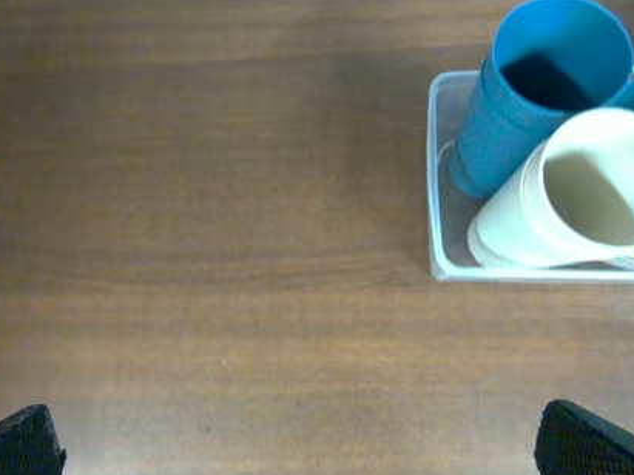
1. So how far away from us is point (585, 414) in this picture (inches)? A rough figure will do. Write numbers in words.
three inches
2. Work out whether point (289, 264) or the blue cup at (546, 80) is the more distant one.
point (289, 264)
3. Depth estimate for point (517, 261), please. (in inches) A rough figure will do. Write numbers in words.
sixteen inches
4. the camera and point (26, 242) more than 16 inches apart?
yes
5. Tell me if point (463, 417) is beyond 30 inches from the camera.
no
6. Let me know the depth of point (394, 47). (in inches) A rough figure will do. Write numbers in words.
twenty-three inches
7. Please tell me the depth of point (380, 398) as seen from the camera. (in inches) A rough figure will do. Write numbers in words.
nineteen inches
